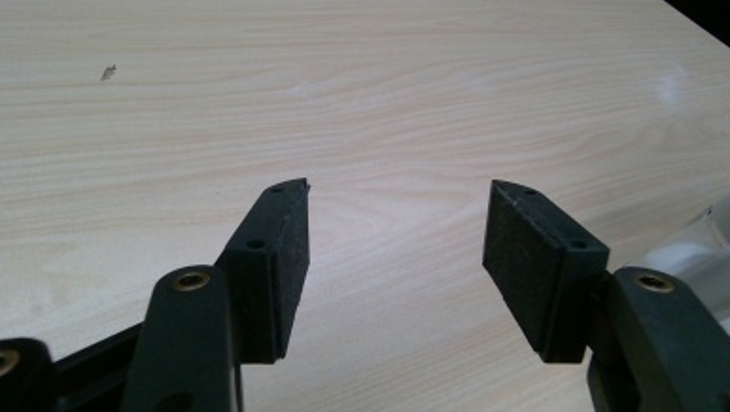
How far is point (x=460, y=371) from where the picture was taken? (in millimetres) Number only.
189
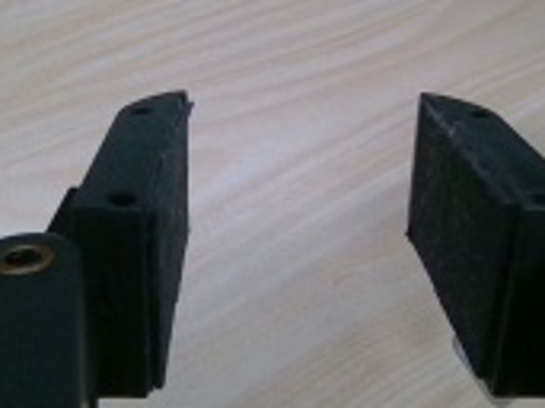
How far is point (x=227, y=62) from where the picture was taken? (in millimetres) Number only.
273
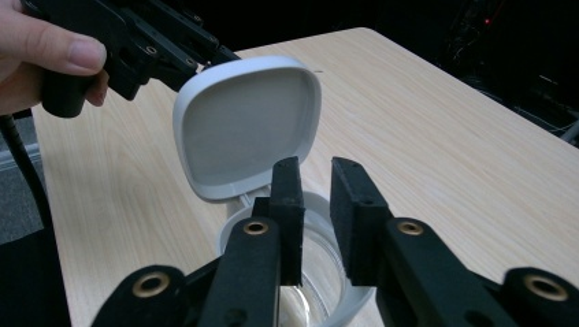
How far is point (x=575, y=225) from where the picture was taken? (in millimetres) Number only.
320
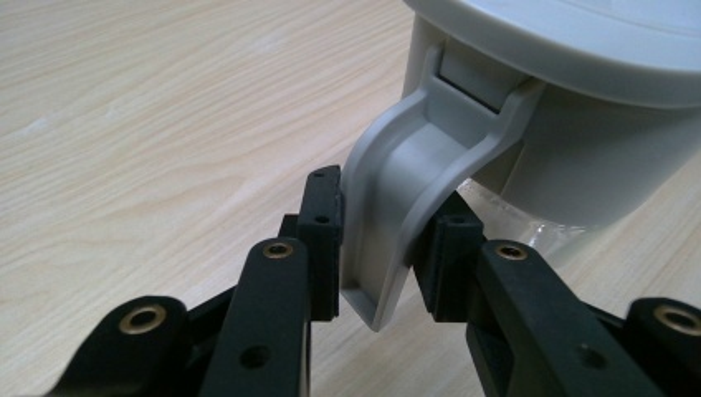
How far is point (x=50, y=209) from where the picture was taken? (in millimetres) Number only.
177
